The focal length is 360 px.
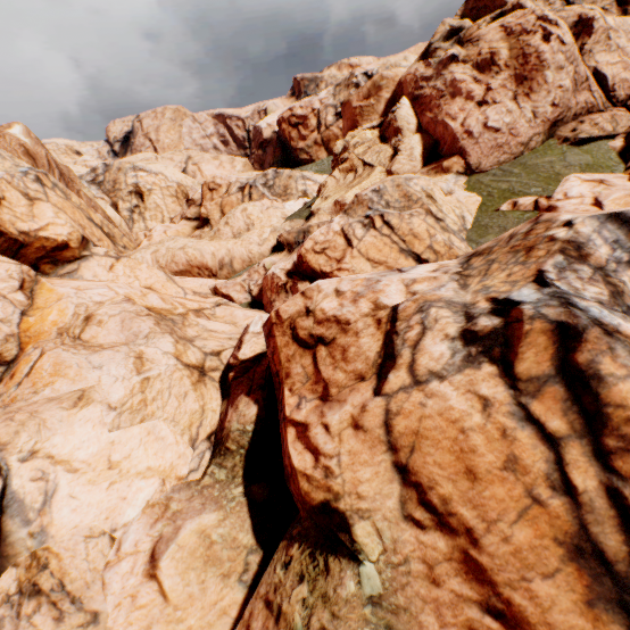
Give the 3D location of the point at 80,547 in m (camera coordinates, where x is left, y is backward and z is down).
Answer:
(4.93, -7.42, 4.86)

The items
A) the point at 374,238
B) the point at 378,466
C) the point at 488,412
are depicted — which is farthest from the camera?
the point at 374,238

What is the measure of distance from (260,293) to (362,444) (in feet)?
34.5

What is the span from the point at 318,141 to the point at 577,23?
202 ft

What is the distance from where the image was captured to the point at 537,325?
5.39 m

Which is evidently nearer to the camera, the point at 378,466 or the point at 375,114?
the point at 378,466

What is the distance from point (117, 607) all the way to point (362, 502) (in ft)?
16.8

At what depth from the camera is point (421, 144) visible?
17768mm

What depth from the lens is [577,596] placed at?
4.74 meters

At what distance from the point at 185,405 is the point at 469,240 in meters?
11.4

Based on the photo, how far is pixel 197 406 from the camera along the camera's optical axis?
10063 mm

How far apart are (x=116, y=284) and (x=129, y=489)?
24.6ft

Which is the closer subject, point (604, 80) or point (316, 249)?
point (316, 249)

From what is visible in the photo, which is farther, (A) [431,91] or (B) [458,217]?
(A) [431,91]

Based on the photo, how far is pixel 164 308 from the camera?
13.1 meters

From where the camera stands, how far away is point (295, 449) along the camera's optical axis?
22.6 feet

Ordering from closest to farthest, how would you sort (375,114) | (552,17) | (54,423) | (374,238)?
(54,423) → (374,238) → (552,17) → (375,114)

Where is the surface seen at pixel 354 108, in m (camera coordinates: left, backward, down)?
(-2.27, -21.55, -12.23)

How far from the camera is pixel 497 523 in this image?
17.2 ft

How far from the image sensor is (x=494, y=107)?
1552 centimetres

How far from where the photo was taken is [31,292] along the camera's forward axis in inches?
459

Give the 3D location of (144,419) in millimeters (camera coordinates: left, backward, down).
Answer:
(4395, -9186, 2673)

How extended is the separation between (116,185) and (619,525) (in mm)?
56137
